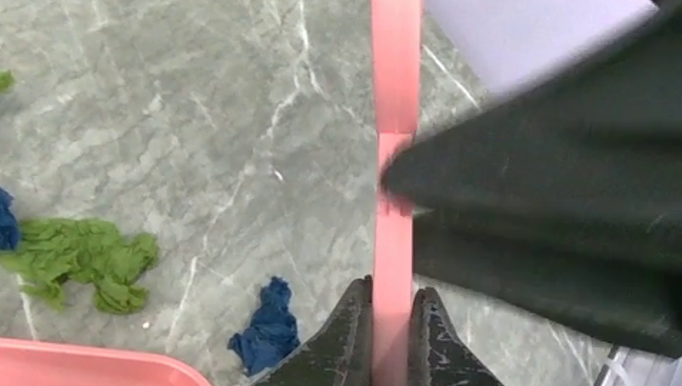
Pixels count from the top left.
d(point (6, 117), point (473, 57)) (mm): 416
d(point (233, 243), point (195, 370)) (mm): 93
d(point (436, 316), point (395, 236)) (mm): 20
